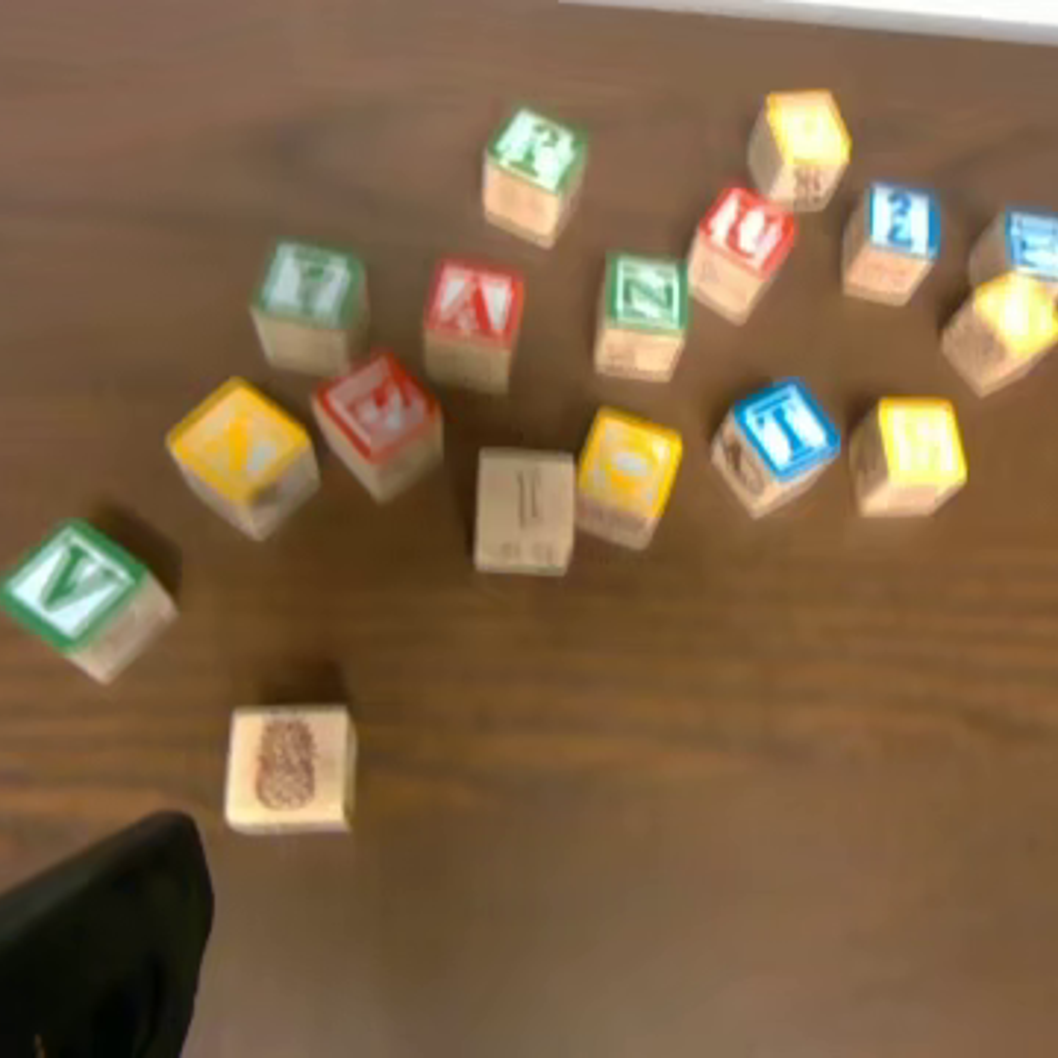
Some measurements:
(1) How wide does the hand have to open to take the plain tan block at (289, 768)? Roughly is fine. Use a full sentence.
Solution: The plain tan block at (289, 768) is roughly 32 millimeters across.
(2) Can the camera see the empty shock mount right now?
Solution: nope
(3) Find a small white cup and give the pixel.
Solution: I can't tell, because I don't see any small white cup.
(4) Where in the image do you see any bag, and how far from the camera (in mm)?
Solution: I can't tell, because I don't see any bag.
